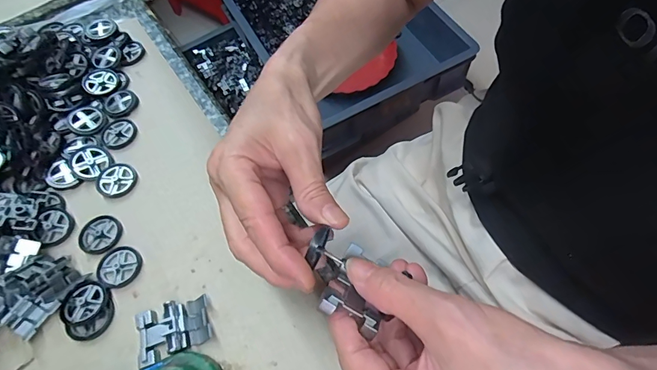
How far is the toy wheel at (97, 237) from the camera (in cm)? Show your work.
Edge pixels: (78, 235), (122, 235)
Physical span ~ 3.1 cm
Span in the image = 122 - 78 = 44 px
Focal length ~ 410 px
Depth = focal length * physical span / span in the image = 410 * 3.1 / 44 = 28.9 cm
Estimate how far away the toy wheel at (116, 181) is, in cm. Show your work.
Edge pixels: (96, 181), (138, 180)
Physical span ~ 3.2 cm
Span in the image = sqrt((138 - 96)**2 + (181 - 180)**2) = 42 px
Depth = focal length * physical span / span in the image = 410 * 3.2 / 42 = 31.2 cm
